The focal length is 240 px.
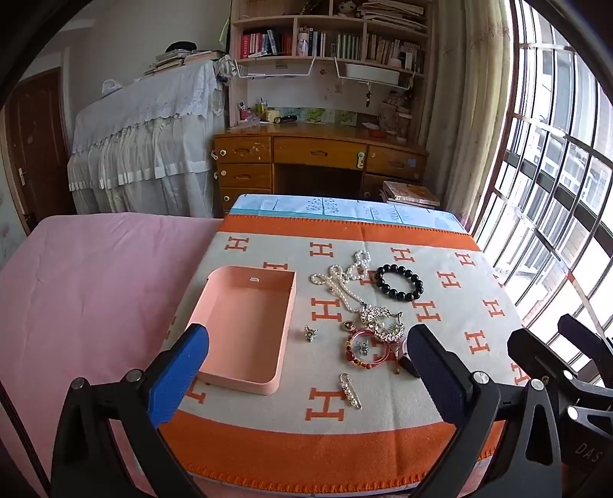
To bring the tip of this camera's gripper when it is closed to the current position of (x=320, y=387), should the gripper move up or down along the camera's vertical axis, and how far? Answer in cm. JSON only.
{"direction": "down", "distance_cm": 12.4}

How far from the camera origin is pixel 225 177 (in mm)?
1269

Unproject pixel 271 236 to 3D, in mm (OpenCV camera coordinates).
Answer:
(-71, -50, 499)

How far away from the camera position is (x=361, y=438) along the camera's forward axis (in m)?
0.210

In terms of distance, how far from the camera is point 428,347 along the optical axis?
0.283 ft

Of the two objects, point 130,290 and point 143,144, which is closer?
point 130,290

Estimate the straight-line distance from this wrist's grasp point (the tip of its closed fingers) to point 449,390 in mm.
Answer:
86

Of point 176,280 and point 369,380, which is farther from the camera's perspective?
point 176,280

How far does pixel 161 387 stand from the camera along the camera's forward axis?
0.062m

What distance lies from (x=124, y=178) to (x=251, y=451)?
64.33 inches

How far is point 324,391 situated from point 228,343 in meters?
0.146

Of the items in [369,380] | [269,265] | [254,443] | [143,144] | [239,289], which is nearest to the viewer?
[254,443]

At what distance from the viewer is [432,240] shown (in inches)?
20.37

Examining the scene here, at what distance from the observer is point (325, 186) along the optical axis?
56.15 inches

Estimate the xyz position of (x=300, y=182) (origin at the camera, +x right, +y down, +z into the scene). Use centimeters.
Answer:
(-3.0, -48.9, 144.1)

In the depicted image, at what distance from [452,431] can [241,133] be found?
54.25 inches

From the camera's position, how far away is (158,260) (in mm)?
608

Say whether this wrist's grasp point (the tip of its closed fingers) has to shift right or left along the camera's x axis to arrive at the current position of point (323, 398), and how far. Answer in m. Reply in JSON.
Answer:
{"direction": "right", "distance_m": 0.023}

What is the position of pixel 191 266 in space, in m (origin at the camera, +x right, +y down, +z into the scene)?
(-0.315, 0.017, 0.599)

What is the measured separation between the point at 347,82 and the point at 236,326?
1.650 m

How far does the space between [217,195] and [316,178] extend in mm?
647

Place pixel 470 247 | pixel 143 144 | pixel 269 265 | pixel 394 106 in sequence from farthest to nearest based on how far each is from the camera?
pixel 394 106, pixel 143 144, pixel 470 247, pixel 269 265

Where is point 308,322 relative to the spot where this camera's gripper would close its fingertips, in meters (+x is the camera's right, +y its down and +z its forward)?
(0.005, 0.058, 0.210)

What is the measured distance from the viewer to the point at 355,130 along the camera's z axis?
1.308m

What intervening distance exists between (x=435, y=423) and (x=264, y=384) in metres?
0.225

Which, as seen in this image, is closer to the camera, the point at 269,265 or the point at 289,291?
the point at 289,291

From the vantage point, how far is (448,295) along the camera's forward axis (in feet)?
1.263
